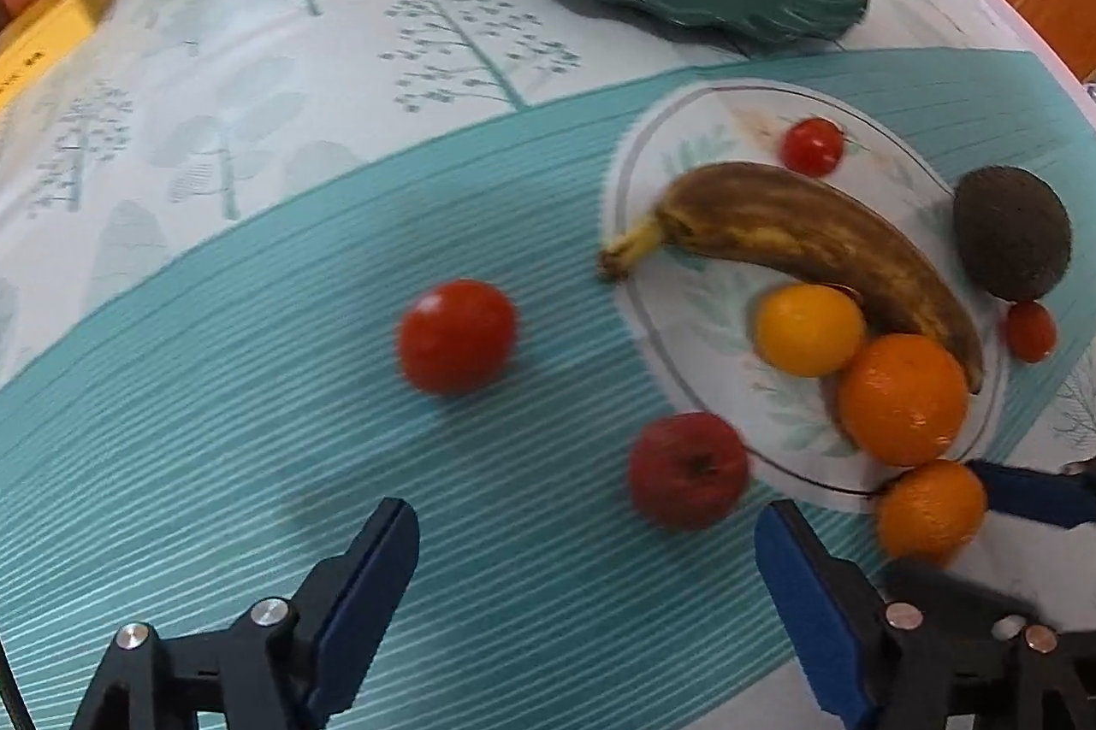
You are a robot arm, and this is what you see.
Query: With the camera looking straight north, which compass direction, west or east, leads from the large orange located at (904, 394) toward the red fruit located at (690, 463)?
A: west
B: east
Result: A: west
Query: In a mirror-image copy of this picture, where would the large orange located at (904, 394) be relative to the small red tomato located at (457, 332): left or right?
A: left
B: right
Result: A: left
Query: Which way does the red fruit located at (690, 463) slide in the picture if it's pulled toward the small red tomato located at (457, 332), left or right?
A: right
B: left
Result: B: left
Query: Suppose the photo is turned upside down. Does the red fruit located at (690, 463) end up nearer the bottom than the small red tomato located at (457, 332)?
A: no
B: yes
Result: A: no
